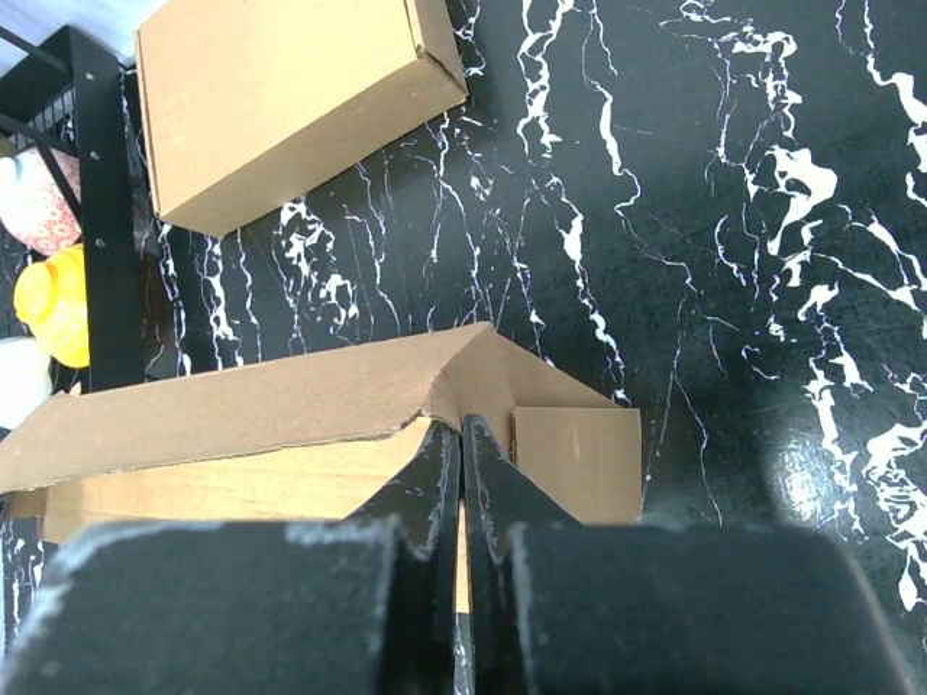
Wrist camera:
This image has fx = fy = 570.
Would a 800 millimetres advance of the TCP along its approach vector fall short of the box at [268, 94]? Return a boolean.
False
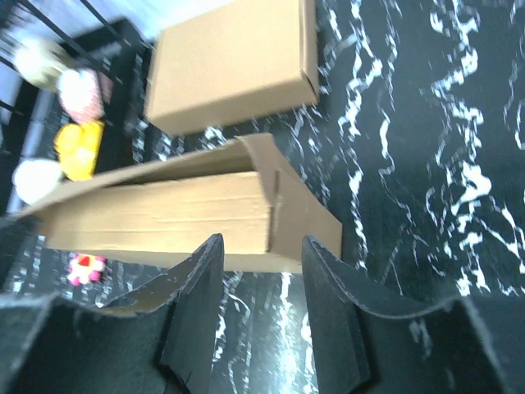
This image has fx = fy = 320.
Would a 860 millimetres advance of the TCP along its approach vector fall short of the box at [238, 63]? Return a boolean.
False
